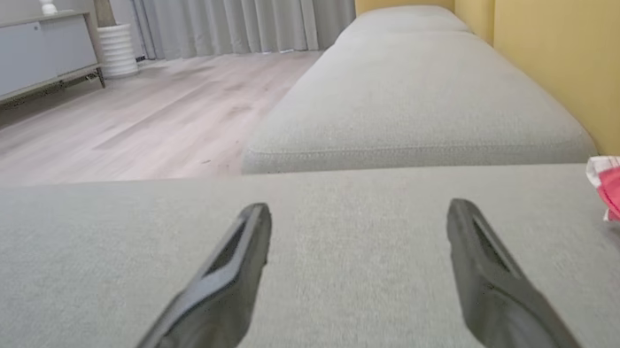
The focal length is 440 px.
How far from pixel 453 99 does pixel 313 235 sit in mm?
488

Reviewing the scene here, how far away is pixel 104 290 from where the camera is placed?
1.047ft

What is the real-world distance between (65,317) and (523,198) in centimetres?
36.7

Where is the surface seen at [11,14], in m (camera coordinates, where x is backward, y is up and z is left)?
(-2.833, 0.980, 1.825)

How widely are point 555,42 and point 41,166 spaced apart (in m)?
1.814

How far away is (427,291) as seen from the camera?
0.898 feet

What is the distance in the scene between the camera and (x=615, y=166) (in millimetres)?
314

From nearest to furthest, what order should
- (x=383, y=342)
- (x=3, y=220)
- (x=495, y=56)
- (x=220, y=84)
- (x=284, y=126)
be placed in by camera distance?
(x=383, y=342), (x=3, y=220), (x=284, y=126), (x=495, y=56), (x=220, y=84)

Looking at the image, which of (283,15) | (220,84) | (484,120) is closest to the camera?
(484,120)

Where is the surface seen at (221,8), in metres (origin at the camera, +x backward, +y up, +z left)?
(-3.801, 1.403, 0.738)

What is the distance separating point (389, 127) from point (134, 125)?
177.3 centimetres

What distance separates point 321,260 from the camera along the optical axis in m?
0.315

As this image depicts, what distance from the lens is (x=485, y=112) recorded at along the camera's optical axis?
0.670m

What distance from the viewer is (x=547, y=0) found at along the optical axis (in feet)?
2.960

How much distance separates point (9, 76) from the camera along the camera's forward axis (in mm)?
2380

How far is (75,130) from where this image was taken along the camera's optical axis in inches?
87.24

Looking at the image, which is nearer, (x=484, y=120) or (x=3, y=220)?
(x=3, y=220)

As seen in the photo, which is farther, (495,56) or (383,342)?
(495,56)

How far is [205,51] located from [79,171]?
2.532m

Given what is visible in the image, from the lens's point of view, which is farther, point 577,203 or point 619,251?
point 577,203

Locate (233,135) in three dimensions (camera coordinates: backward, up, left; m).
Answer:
(-1.869, 0.163, 0.316)

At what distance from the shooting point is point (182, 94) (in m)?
2.674

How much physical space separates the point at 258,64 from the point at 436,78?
8.558 feet
